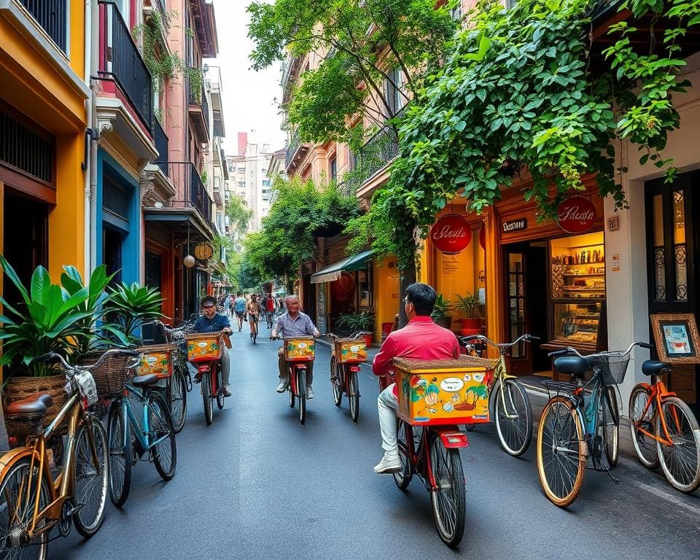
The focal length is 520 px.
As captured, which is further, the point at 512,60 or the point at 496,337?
the point at 496,337

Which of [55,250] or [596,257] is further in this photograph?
[596,257]

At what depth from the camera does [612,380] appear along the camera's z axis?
14.3 feet

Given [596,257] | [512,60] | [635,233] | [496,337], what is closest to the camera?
[512,60]

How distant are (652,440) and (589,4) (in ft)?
14.1

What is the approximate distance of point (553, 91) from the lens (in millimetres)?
5203

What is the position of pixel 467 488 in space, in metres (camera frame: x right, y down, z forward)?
(1.05, 1.86, 4.60)

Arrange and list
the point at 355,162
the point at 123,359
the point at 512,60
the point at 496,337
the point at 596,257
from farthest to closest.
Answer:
the point at 355,162, the point at 496,337, the point at 596,257, the point at 512,60, the point at 123,359

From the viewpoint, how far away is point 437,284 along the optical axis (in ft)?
44.8

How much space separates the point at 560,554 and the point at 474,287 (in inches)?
418

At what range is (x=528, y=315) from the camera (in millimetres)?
10758

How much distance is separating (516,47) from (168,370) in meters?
5.21

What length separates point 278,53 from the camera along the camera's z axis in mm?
9789

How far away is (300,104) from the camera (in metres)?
10.8

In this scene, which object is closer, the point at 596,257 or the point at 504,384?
the point at 504,384

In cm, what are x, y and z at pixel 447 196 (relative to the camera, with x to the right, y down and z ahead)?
(116, -99, 615)

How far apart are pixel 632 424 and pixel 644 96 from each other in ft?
9.75

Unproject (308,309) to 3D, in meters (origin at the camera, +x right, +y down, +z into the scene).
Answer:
(-2.46, 1.74, 30.42)

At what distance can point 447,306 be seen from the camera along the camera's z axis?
13008 mm

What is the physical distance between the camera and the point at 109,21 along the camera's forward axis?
28.4 ft

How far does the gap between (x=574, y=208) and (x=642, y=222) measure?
961 millimetres

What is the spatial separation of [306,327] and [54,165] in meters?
4.31

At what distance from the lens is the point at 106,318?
750cm
